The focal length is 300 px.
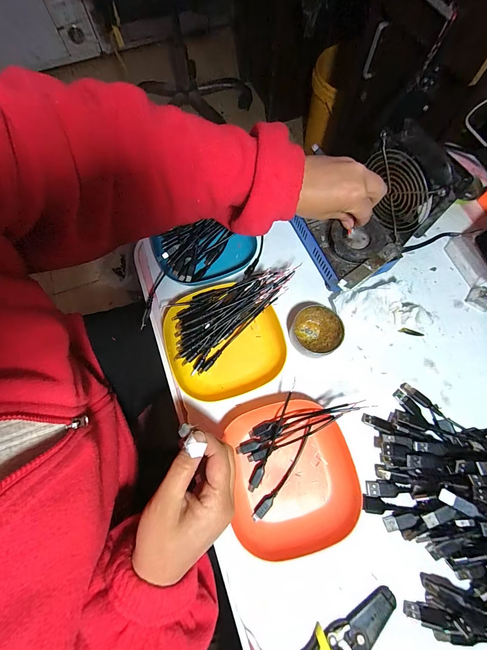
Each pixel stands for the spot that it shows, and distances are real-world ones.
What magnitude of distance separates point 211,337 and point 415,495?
282mm

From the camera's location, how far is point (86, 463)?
0.26 m

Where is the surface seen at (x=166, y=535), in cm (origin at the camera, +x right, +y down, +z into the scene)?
(-6.1, 16.3, 23.8)

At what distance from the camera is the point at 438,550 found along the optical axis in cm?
31.5

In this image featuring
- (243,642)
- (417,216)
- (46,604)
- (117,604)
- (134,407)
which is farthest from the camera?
(134,407)

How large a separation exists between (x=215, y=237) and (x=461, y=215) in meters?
0.39

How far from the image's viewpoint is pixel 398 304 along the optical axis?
389 millimetres

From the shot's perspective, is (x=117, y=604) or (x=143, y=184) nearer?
(x=117, y=604)

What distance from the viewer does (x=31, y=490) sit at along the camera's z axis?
199 mm

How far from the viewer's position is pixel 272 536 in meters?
0.31

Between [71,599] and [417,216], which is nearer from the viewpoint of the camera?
[71,599]

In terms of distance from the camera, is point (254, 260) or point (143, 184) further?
point (254, 260)

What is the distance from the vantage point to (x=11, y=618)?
0.18 metres

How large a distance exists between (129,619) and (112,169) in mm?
361

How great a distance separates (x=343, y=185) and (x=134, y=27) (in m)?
1.28

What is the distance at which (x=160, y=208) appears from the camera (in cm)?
30.6

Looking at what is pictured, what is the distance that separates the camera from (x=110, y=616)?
22.0 centimetres

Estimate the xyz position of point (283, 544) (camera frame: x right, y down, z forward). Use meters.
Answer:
(0.039, 0.216, 0.304)

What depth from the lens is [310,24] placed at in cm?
74.8

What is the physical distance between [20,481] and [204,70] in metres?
1.64

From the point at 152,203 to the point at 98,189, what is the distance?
51mm

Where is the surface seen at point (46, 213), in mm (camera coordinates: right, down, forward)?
(-184, -105, 267)

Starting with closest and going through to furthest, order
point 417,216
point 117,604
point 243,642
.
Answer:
point 117,604
point 243,642
point 417,216
